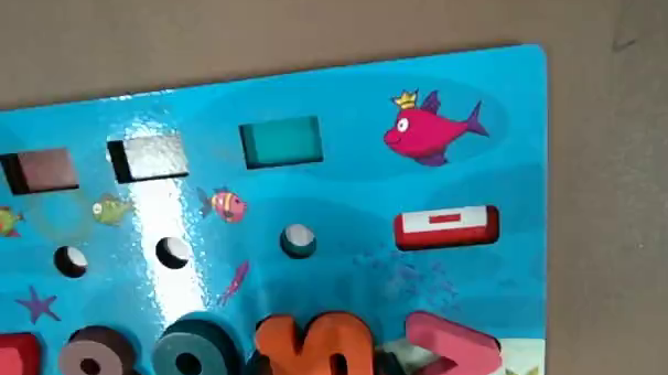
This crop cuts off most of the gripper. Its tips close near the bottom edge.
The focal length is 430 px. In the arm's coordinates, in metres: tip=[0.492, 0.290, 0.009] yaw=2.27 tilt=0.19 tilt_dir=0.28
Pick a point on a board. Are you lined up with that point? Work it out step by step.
Board: pixel (331, 105)
Where the gripper would land: (330, 366)
Error right in the image ≈ 0.002 m
Error up in the image ≈ 0.092 m
Image right, in the arm's axes = (cos(yaw), sin(yaw)) = (cos(2.27), sin(2.27)) = (-0.644, 0.765)
Image up, in the arm's axes = (-sin(yaw), cos(yaw)) = (-0.765, -0.644)
Move = error right × image right + error up × image up = 0.002 × (-0.644, 0.765) + 0.092 × (-0.765, -0.644) = (-0.072, -0.058) m
Target = tip + move = (0.492, 0.290) + (-0.072, -0.058) = (0.420, 0.232) m
Distance to move = √((-0.072)² + (-0.058)²) = 0.092 m
Lined up (within 0.02 m)? 0.092 ≥ 0.02, so no
